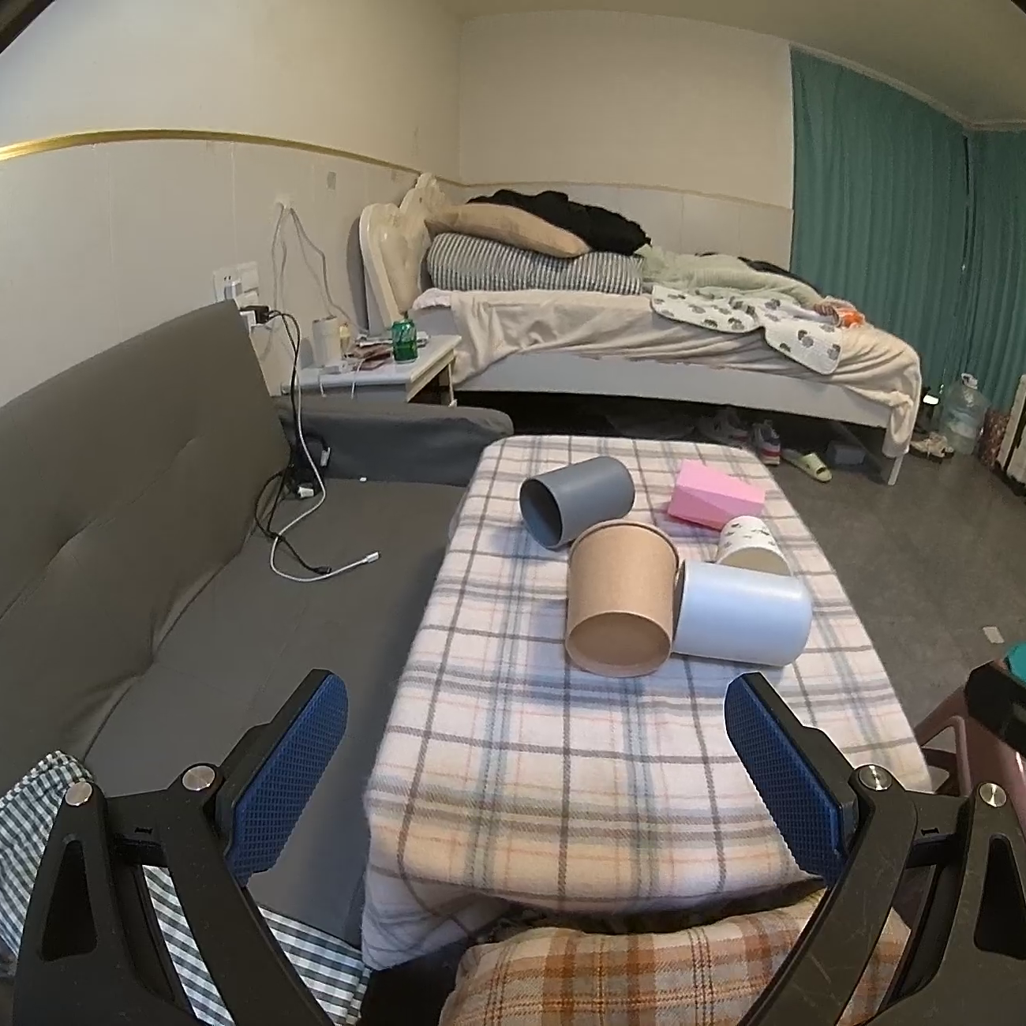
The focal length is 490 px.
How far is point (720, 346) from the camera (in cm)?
149.0
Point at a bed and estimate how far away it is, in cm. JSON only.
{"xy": [671, 340], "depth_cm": 151.3}
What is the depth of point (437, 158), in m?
1.955
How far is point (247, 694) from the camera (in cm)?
55.5
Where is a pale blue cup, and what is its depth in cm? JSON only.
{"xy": [742, 612], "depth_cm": 31.8}
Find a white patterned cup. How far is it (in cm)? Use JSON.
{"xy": [750, 545], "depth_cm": 36.7}
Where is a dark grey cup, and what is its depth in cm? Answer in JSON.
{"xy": [576, 502], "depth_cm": 45.2}
